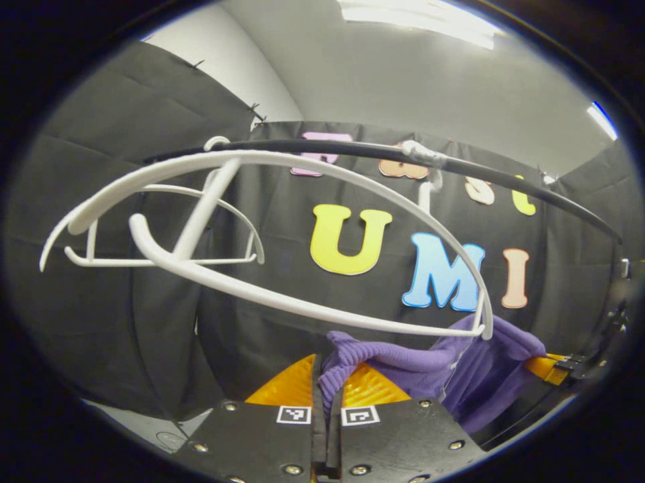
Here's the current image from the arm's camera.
1. I want the depth gap: how far behind the spot at (449, 215) is the spot at (455, 133), in m?
Close to 1.232m.
2. Can you tell how far the spot at (359, 90) is from the camera, in m?
Looks like 1.779m.
3. what is distance between the spot at (222, 333) and the spot at (484, 251)
Report lengths in m.
Approximately 1.158m.
4. Depth estimate for the spot at (340, 278), please. Report lengths in m.
About 0.785m from the camera.
5. So how far away from us is the spot at (218, 355) in this picture, in m?
0.736m, roughly.
6. Can you tell how far the spot at (222, 333) is from the camera, in m?
It's roughly 0.756m from the lens.
7. How far are the spot at (218, 355) and the spot at (455, 133) from each other, in m?
Around 3.281m.
8. Need depth of the spot at (484, 251) from the camera. Report lengths in m.
Close to 0.700m.
